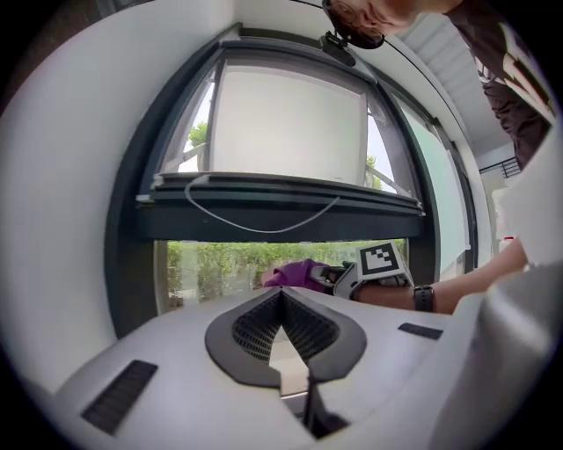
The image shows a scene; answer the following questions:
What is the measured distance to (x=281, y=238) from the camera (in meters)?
0.242

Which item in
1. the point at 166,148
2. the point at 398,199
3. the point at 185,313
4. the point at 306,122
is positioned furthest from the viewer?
the point at 306,122

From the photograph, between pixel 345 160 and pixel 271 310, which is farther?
pixel 345 160

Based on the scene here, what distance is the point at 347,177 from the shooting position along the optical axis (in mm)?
640

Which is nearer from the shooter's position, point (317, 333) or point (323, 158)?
point (317, 333)

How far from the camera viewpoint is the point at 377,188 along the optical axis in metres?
0.556

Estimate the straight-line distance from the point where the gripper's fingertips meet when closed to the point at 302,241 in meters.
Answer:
0.146

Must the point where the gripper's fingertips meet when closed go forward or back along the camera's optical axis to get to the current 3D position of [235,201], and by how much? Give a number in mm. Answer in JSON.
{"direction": "forward", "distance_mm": 110}

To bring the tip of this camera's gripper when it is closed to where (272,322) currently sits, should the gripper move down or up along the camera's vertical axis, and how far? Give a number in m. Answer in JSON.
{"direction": "down", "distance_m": 0.025}

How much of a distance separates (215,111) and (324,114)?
1.672ft

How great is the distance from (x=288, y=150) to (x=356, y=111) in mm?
491

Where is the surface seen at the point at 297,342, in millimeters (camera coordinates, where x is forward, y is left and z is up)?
(80, -13, -90)

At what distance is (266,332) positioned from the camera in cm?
8.3

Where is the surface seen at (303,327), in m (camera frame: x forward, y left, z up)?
(0.075, -0.016, -0.070)

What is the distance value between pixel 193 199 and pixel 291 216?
0.177m

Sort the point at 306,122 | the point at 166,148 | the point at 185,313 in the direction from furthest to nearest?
the point at 306,122 > the point at 166,148 > the point at 185,313

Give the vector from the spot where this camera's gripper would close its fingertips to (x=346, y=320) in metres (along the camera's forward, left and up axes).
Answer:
(-0.054, -0.026, 0.003)

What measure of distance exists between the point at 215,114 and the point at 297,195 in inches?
22.37

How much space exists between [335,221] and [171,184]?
12.99 inches

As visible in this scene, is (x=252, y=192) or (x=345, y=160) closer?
(x=252, y=192)

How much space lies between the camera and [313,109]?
1.710 ft

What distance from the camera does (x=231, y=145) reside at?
20.08 inches

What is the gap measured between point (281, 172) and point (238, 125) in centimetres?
28.9

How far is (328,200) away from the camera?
9.91 inches

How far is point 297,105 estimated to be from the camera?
504mm

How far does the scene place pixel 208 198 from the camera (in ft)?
0.676

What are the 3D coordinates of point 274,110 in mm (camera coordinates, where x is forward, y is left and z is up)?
(497, 26, 515)
